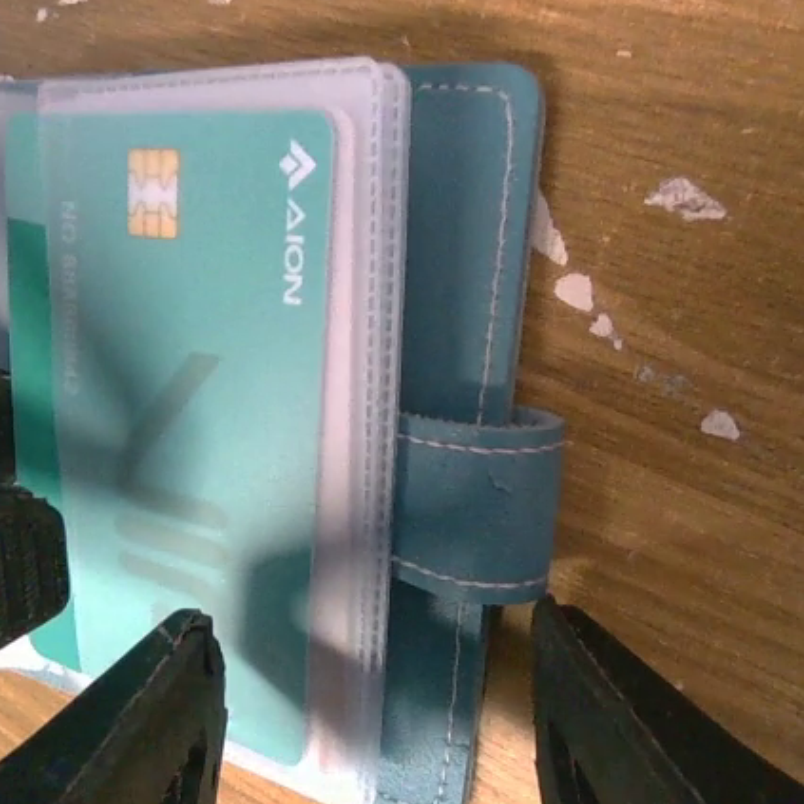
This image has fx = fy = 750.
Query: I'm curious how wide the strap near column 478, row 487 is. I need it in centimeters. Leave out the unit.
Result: 1.9
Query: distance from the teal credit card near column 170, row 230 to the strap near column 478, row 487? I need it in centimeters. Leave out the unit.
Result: 4.9
